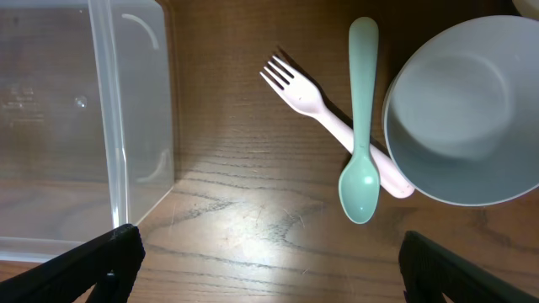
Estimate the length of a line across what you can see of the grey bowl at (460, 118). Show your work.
Physical span ≈ 11.8 cm
Edges: (461, 23), (461, 204)
Span in the image = 204 − 23 = 181 px
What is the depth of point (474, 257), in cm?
24.0
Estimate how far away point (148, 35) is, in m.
0.23
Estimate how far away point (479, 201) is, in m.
0.19
